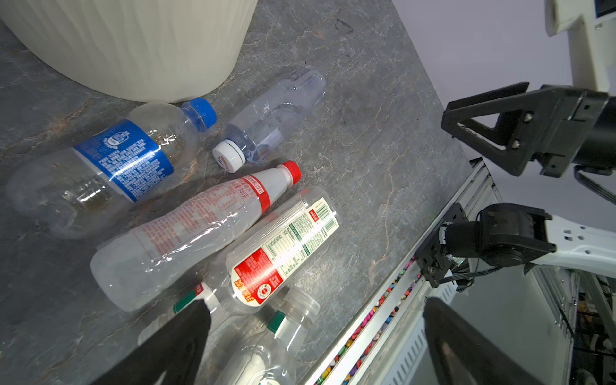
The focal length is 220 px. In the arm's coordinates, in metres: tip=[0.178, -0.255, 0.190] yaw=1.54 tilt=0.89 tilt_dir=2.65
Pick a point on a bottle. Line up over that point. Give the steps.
Bottle: at (78, 187)
Spot straight below the gripper: (245, 289)
Offset right in the picture: about -0.124 m
Offset up in the picture: about 0.070 m
Picture right, in the arm's axes = (cos(yaw), sin(yaw)) = (cos(1.54), sin(1.54)) = (0.031, 1.000)
Picture up, in the arm's axes = (-sin(yaw), cos(yaw)) = (-1.000, 0.031)
Move = offset right * picture right + offset up * picture up = -0.124 * (0.031, 1.000) + 0.070 * (-1.000, 0.031) = (-0.074, -0.122) m
Goal = tip + move = (0.178, -0.255) + (-0.074, -0.122) = (0.104, -0.377) m
Length of the move = sqrt((-0.074)^2 + (-0.122)^2) = 0.143 m
Lined up to begin with (within 0.02 m)? 0.143 >= 0.02, so no
